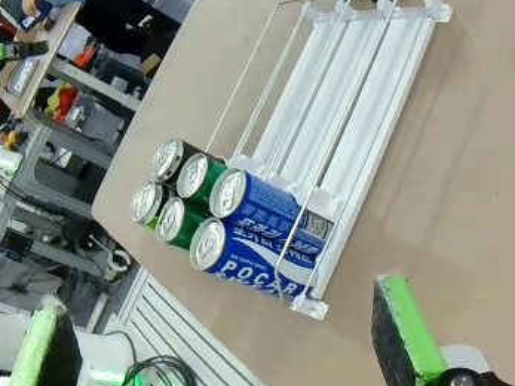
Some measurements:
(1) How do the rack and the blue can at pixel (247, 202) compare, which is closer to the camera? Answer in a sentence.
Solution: The nearer one is the blue can.
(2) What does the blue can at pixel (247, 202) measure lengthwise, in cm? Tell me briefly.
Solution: Maybe 13.0 centimetres.
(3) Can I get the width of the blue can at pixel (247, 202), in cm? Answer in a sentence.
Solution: I'd estimate 5.1 centimetres.
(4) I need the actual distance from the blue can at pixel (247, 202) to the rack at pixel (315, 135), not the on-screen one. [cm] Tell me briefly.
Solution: roughly 19.9 centimetres
